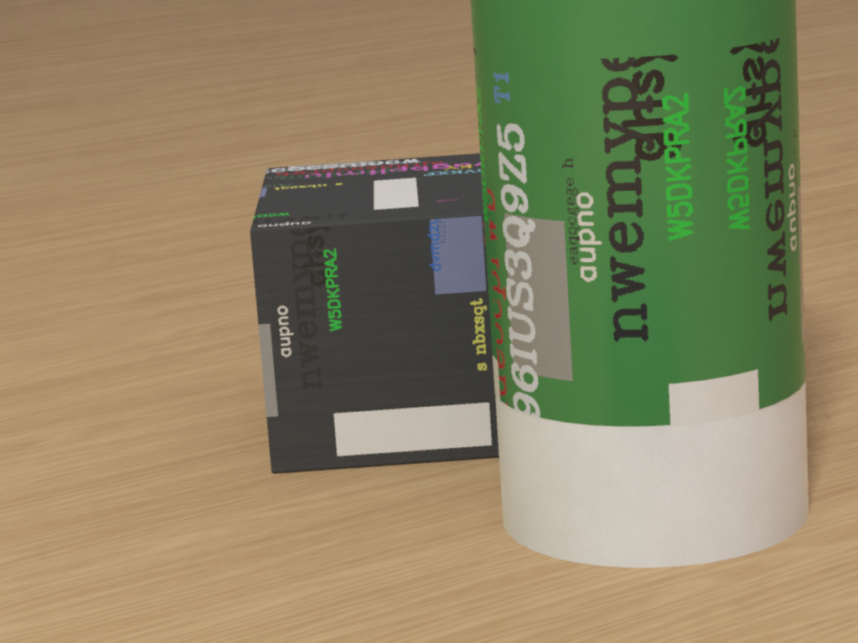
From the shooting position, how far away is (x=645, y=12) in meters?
0.56

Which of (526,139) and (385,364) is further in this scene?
(385,364)

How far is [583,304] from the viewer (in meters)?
0.58

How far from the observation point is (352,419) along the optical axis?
693 mm

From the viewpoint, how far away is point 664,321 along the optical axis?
57.9cm

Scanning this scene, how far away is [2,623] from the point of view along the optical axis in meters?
0.59

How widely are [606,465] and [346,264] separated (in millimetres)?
128

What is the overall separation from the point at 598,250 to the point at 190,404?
0.24m

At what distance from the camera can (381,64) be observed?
1.62m

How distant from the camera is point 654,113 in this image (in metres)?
0.56

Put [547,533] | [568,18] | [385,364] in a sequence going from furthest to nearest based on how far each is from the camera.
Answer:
[385,364]
[547,533]
[568,18]

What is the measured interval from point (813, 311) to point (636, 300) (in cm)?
28.4

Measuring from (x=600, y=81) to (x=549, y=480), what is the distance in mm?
112

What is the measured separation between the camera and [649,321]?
1.899 feet

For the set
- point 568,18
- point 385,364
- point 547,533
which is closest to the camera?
point 568,18

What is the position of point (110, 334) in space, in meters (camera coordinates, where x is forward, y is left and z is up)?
(0.886, 0.128, -0.005)

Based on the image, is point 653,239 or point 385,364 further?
point 385,364

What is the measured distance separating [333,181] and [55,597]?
19.9cm

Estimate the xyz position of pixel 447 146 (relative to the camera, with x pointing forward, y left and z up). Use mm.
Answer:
(1256, -11, 99)

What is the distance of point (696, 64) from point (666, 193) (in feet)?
0.11

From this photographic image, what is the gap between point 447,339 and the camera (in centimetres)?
68.7

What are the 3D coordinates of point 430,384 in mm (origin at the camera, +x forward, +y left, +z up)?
(690, 0, -20)
